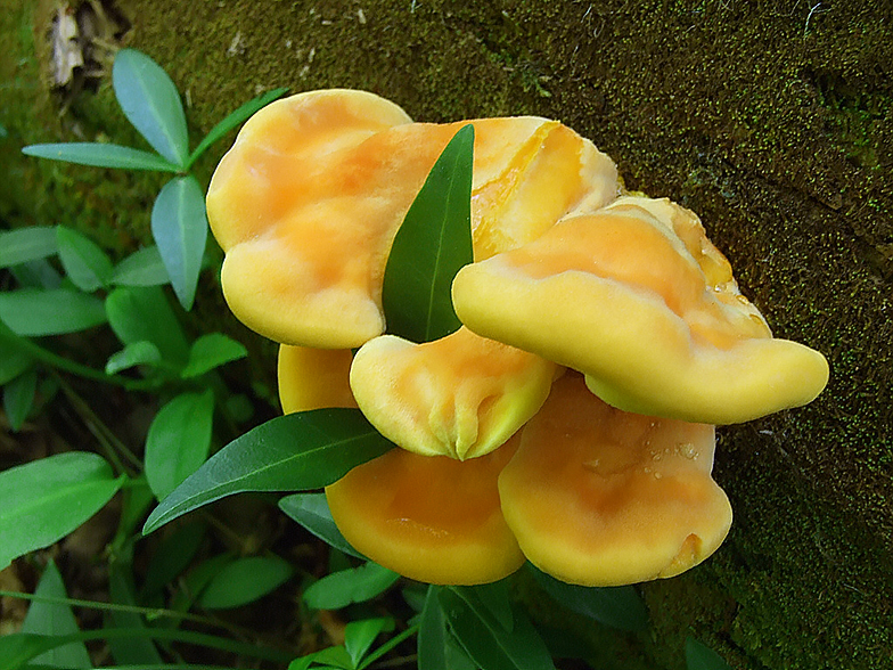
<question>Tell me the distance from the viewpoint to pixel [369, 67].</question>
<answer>Roughly 333 mm.</answer>
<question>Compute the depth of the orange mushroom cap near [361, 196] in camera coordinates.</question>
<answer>About 245 mm.</answer>
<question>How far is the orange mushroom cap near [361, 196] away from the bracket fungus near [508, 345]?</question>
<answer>Around 53 mm.</answer>
